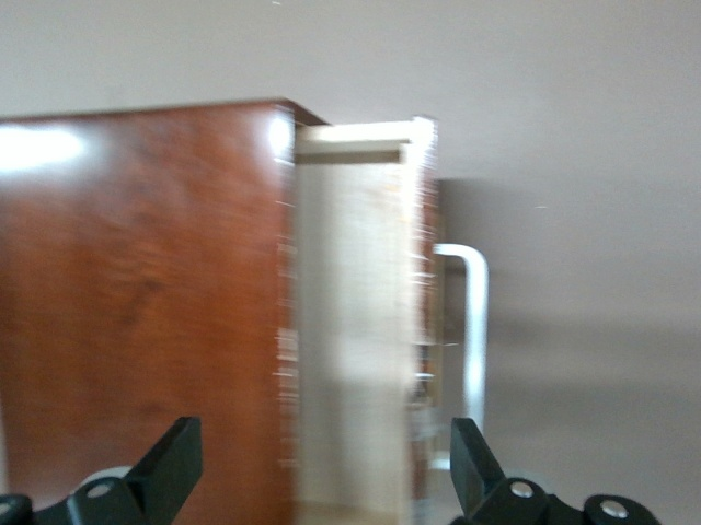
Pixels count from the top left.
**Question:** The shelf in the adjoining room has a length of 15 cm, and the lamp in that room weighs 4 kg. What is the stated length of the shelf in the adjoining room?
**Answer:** 15 cm

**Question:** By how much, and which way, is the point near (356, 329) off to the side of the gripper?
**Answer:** 1.2 cm to the right

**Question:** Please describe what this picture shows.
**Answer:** The picture shows a blurred view of a reddish-brown wooden cabinet with a partly open drawer that has a metal handle, set against a plain grey wall, with two black gripper fingers at the bottom edge.

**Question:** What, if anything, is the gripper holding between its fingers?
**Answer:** The gripper does not appear to be holding anything.

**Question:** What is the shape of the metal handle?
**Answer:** The handle is a long bar with a rounded bend at its top.

